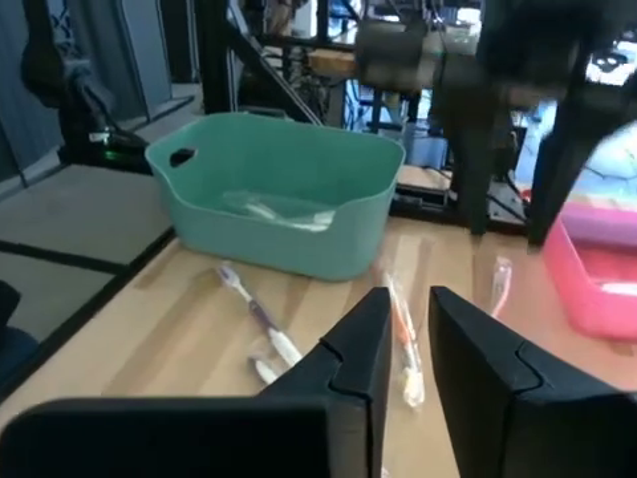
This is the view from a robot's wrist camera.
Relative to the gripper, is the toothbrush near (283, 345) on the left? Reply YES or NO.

YES.

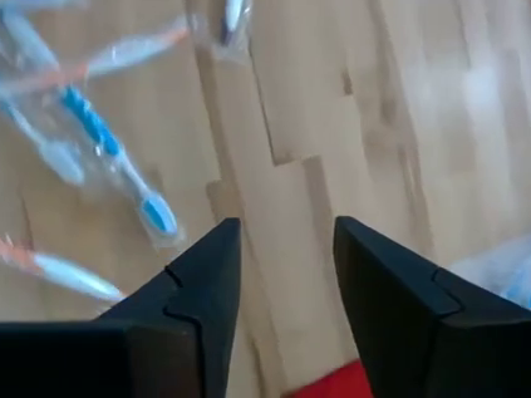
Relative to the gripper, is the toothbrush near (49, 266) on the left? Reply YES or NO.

YES.

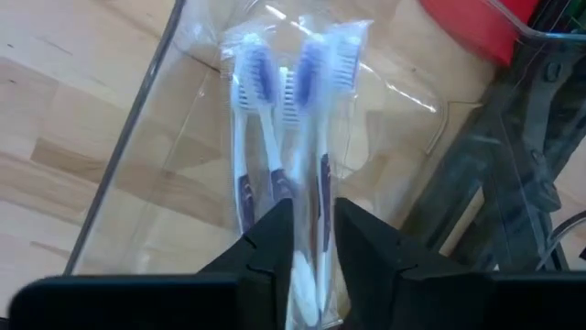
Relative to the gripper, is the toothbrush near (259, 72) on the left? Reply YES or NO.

YES.

